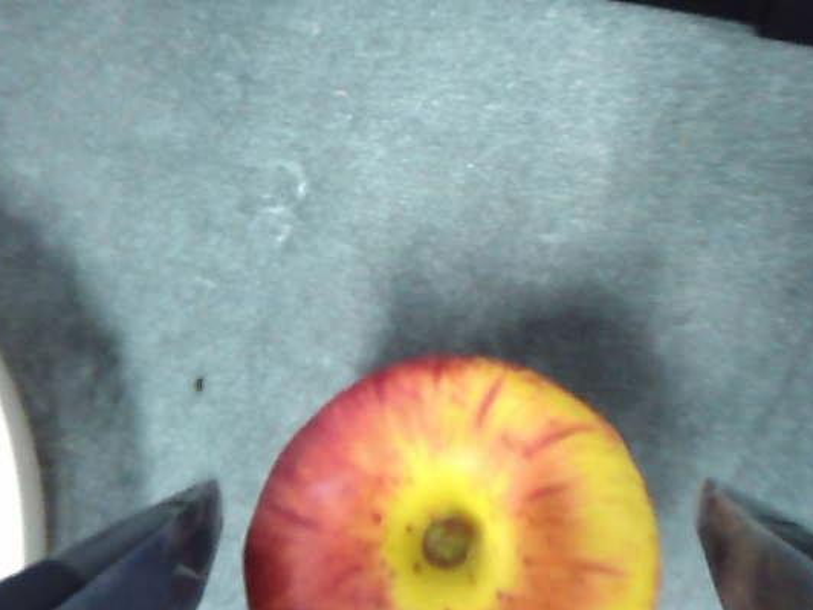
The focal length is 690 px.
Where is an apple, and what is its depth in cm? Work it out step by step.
Position in the image: (454, 526)
Opposite edges: (246, 545), (657, 545)
Span in pixels = 657 − 246 = 411 px
True span ≈ 6.4 cm
Depth = focal length × true span ÷ span in pixels = 690 × 6.4 ÷ 411 = 10.7 cm
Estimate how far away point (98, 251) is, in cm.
18.2
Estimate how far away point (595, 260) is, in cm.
16.8
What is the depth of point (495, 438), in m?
0.104
